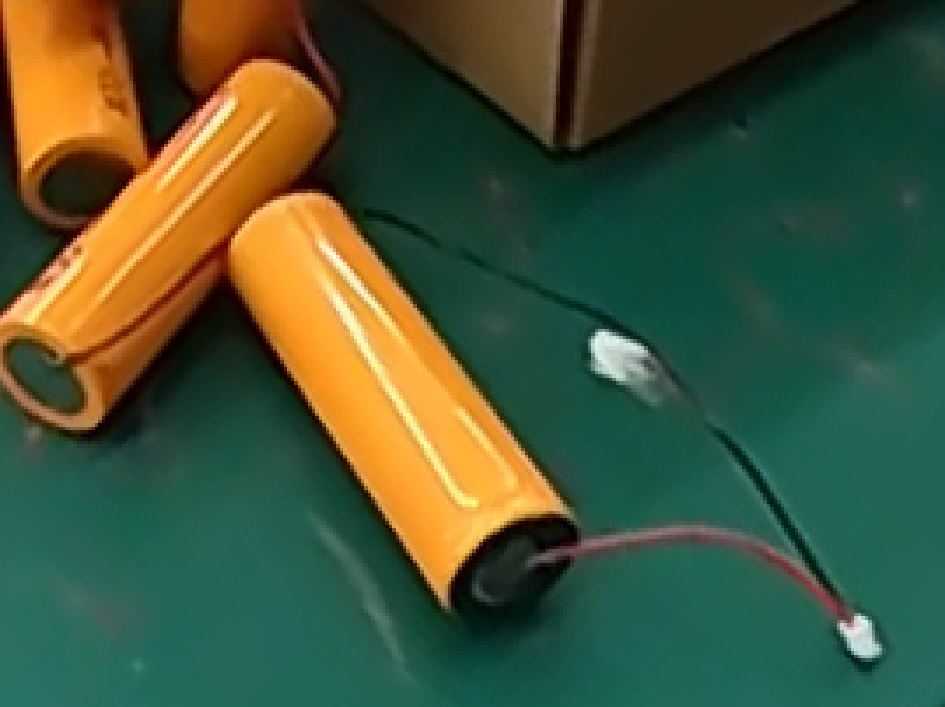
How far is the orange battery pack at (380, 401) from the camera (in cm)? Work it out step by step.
Edge pixels: (268, 202), (534, 599)
Real span ≈ 7.1 cm
Span in pixels = √((534 - 268)² + (599 - 202)²) = 478 px
Focal length ≈ 2210 px
Depth = focal length × real span / span in pixels = 2210 × 7.1 / 478 = 32.8 cm
